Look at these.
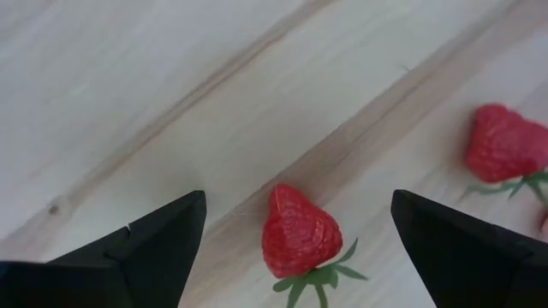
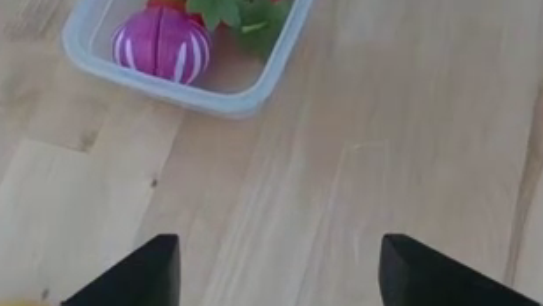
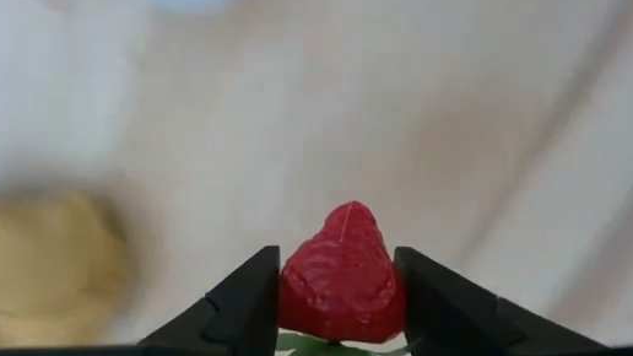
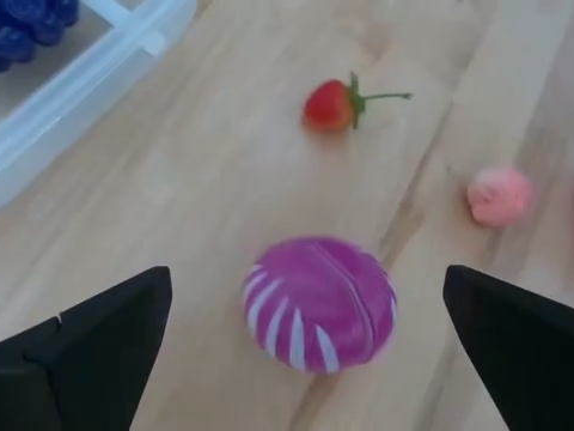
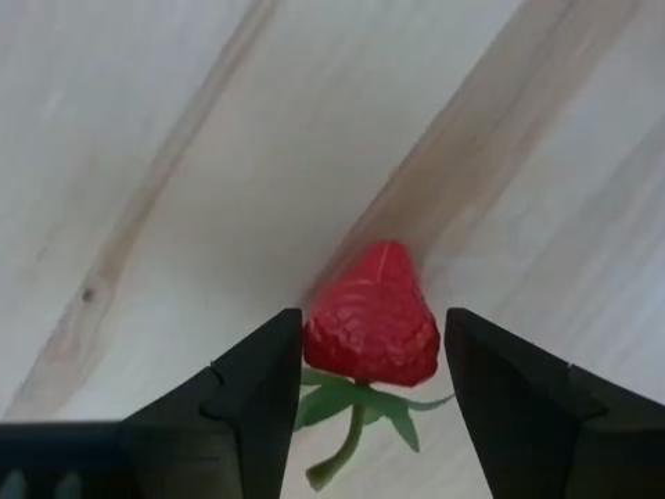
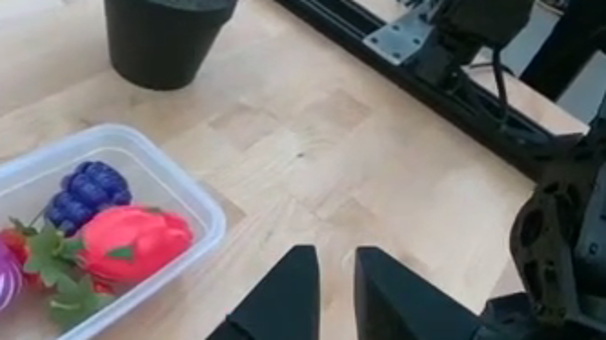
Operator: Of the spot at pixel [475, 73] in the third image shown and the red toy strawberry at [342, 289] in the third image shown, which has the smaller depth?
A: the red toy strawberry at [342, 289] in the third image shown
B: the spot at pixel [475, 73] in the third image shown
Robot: A
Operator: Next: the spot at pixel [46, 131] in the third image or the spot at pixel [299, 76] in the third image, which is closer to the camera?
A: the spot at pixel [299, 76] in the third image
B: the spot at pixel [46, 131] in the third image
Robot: A
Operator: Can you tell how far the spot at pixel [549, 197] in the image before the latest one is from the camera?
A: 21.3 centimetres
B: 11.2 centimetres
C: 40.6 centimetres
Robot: B
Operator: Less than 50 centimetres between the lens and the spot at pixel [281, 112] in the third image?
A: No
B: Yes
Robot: B
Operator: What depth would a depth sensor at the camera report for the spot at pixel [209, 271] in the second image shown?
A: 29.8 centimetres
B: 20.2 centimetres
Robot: A
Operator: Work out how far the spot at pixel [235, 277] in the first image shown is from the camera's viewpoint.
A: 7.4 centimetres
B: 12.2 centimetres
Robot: B
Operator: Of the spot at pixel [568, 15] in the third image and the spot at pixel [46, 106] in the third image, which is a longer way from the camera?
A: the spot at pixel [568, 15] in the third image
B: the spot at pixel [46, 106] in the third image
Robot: B
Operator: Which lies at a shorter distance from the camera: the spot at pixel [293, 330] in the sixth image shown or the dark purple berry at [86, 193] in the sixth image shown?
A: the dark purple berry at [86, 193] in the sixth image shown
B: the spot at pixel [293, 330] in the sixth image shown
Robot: B
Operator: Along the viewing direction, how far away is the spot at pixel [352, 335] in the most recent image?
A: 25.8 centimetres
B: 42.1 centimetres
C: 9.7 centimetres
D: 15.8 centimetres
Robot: B
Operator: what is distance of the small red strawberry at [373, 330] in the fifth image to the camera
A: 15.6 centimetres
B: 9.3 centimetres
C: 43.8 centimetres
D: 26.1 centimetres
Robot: B
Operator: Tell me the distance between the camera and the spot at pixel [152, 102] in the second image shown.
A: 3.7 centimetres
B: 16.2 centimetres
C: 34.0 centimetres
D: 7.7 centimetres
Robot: C
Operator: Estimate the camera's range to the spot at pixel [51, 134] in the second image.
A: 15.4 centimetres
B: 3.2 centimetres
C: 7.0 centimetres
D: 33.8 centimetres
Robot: D
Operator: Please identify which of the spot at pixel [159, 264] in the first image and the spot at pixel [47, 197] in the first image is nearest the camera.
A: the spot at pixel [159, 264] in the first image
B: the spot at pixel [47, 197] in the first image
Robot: A
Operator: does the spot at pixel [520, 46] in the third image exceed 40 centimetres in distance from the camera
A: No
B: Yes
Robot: A
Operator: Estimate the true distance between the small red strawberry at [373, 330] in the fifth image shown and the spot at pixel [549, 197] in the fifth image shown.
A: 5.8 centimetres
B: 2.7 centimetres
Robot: A
